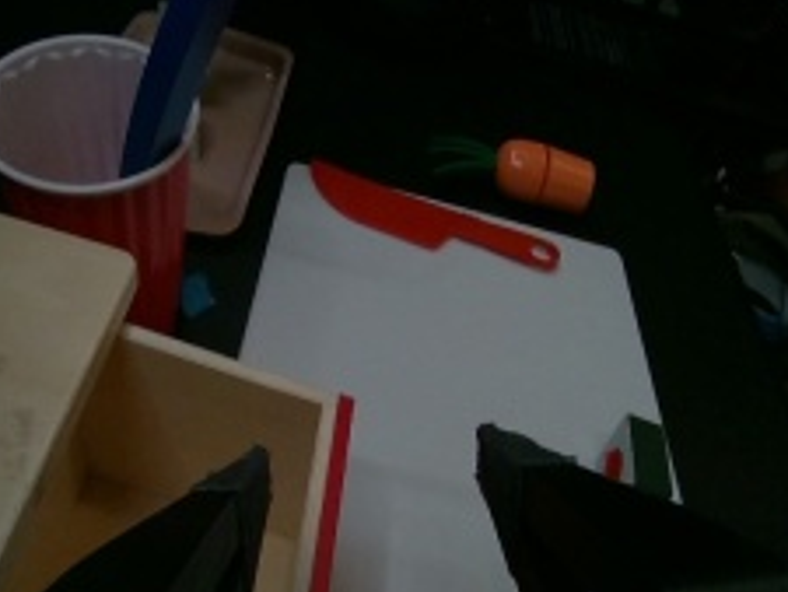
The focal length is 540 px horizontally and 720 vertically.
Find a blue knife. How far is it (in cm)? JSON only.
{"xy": [183, 43], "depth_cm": 19.5}
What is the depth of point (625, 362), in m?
0.36
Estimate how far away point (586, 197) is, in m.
0.42
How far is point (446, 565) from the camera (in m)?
0.27
